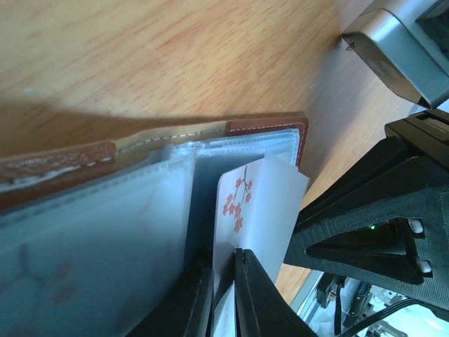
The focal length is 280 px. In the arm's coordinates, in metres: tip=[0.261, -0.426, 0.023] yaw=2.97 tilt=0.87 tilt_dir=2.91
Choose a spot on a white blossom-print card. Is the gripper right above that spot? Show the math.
White blossom-print card: pixel (261, 193)
Spot straight below the gripper: (224, 263)
Gap right in the picture: about 0.026 m
Gap up in the picture: about 0.014 m
Picture right, in the arm's axes = (cos(yaw), sin(yaw)) = (cos(2.97), sin(2.97)) = (-0.985, 0.171)
Picture up, in the arm's axes = (-sin(yaw), cos(yaw)) = (-0.171, -0.985)
Move = gap right * picture right + gap up * picture up = 0.026 * (-0.985, 0.171) + 0.014 * (-0.171, -0.985) = (-0.028, -0.009) m
Target = tip + move = (0.261, -0.426) + (-0.028, -0.009) = (0.233, -0.435) m
Distance to move = sqrt((-0.028)^2 + (-0.009)^2) = 0.029 m
Lined up (within 0.02 m)? 0.029 >= 0.02, so no
